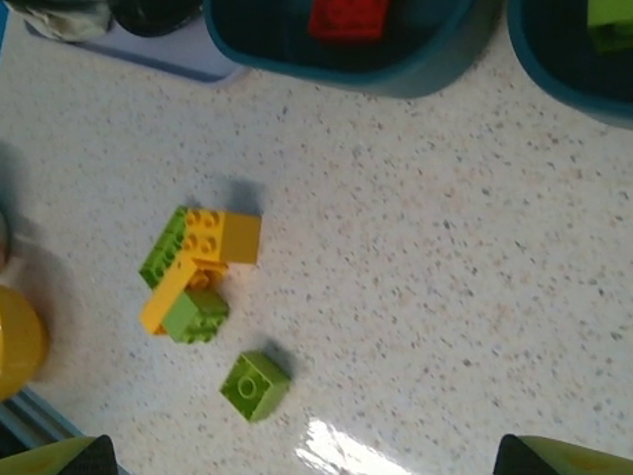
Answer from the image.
If you stretched a string from the spot at pixel <461, 345> straight to the spot at pixel <451, 263>, how long would it be?
a: 6.4cm
b: 4.4cm
b
Checking: how far is the spot at pixel <247, 86> from the spot at pixel <593, 388>?
a: 18.3cm
b: 7.8cm
c: 28.2cm
d: 11.9cm
c
The spot at pixel <593, 388> is how far from the camera?
a: 25.3cm
b: 14.2cm
c: 8.0cm
d: 45.1cm
a
The spot at pixel <112, 387> or the spot at pixel <451, 263>: which one is farther away from the camera?
a: the spot at pixel <451, 263>
b: the spot at pixel <112, 387>
b
